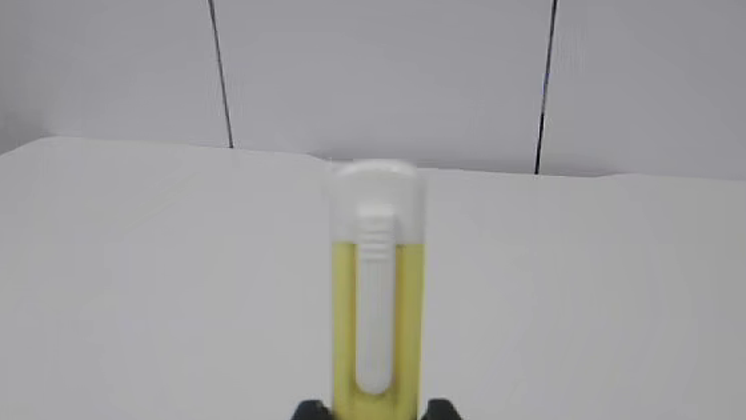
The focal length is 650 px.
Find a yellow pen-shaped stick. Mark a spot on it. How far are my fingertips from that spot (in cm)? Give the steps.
Where the fingertips would meet: pixel (370, 419), depth: about 12.1 cm
Yellow pen-shaped stick: pixel (376, 195), depth: about 10.5 cm
Forward = object depth - fingertip depth = 10.5 - 12.1 = -1.6 cm
Right of the fingertips: about 0.1 cm
Down from the fingertips: about -3.9 cm
Distance = sqrt(forward^2 + right^2 + down^2) = sqrt((-1.6)^2 + 0.1^2 + (-3.9)^2) = 4.2 cm
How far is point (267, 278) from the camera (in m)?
0.578
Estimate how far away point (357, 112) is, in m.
0.852
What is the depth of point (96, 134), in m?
0.974
